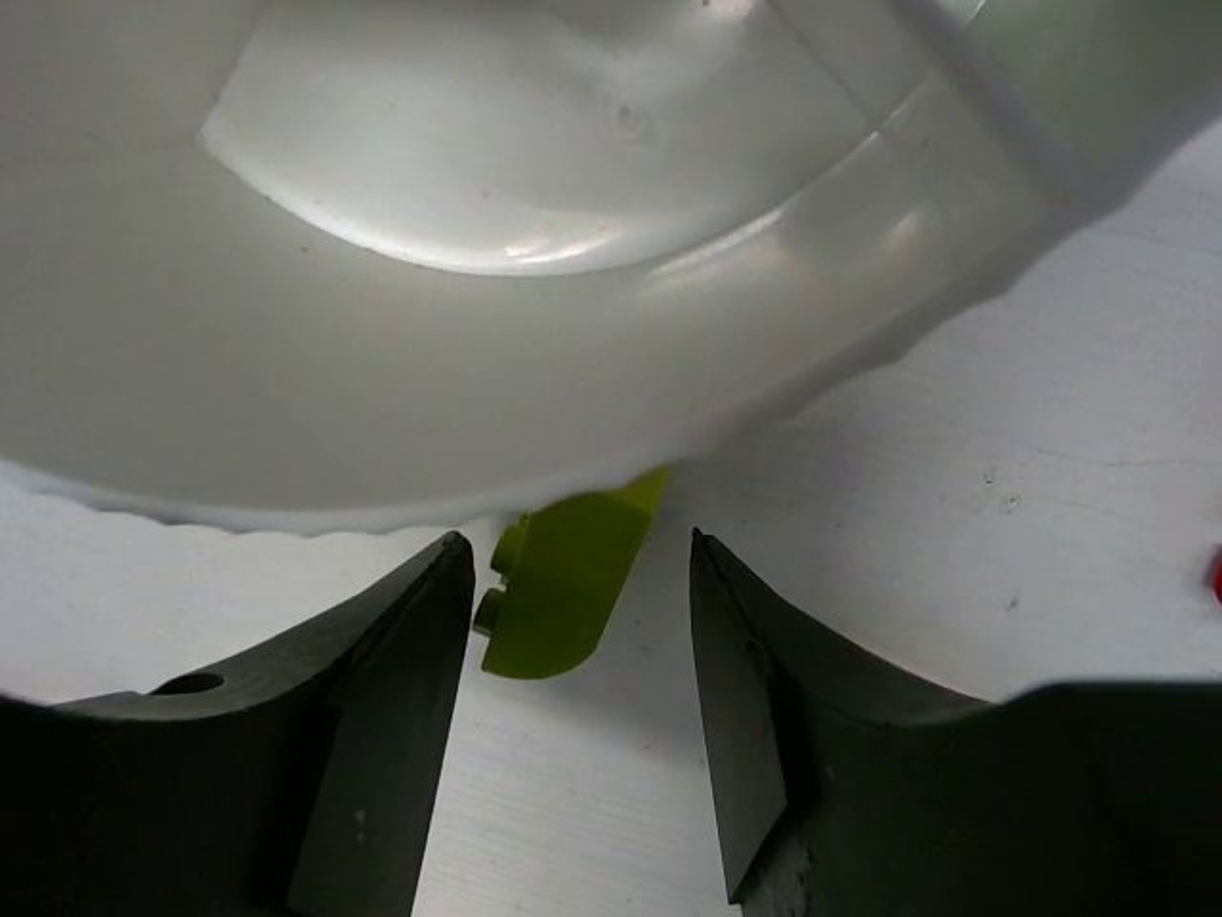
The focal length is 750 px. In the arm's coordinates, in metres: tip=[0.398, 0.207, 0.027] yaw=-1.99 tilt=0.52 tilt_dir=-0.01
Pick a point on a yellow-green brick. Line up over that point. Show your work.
Yellow-green brick: at (560, 583)
Where the gripper would land: (580, 553)
Offset right in the image ≈ 0.001 m
Offset up in the image ≈ 0.005 m (measured in the arm's xy plane; from this camera angle, the point appears below the landing spot)
Image right, in the arm's axes = (cos(yaw), sin(yaw)) = (cos(-1.99), sin(-1.99)) = (-0.407, -0.913)
Image up, in the arm's axes = (-sin(yaw), cos(yaw)) = (0.913, -0.407)
Move = offset right × image right + offset up × image up = 0.001 × (-0.407, -0.913) + 0.005 × (0.913, -0.407) = (0.004, -0.003) m
New position = tip + move = (0.398, 0.207) + (0.004, -0.003) = (0.402, 0.204) m
Distance to move = √(0.004² + (-0.003)²) = 0.005 m
Lined up before moving (within 0.02 m)? 0.005 < 0.02, so yes
